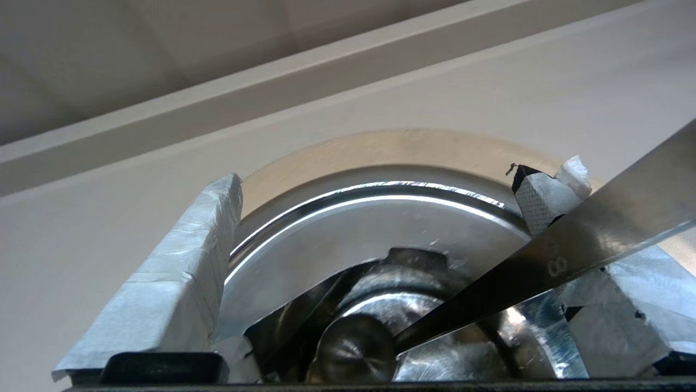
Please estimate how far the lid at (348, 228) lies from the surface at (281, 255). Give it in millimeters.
36 millimeters.
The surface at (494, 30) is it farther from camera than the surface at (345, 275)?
Yes.
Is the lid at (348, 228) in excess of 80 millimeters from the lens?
Yes.
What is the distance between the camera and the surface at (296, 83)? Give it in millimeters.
207 millimeters.
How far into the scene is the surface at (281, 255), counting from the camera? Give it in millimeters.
178 millimeters.
